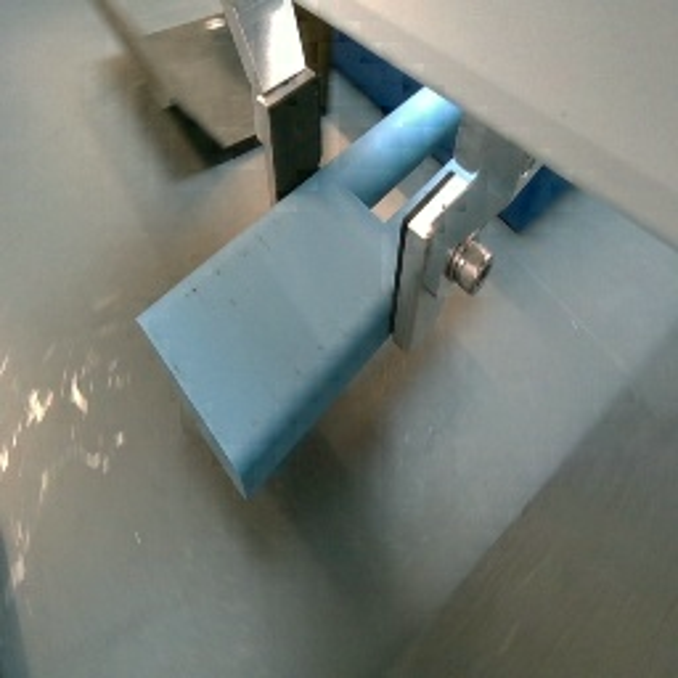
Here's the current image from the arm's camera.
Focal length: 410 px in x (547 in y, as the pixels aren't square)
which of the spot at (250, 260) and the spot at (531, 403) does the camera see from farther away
The spot at (531, 403)

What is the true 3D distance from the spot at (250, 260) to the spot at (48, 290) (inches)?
4.6 inches

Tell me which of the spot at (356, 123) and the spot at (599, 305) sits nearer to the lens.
The spot at (599, 305)

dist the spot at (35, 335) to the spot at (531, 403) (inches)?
8.6 inches

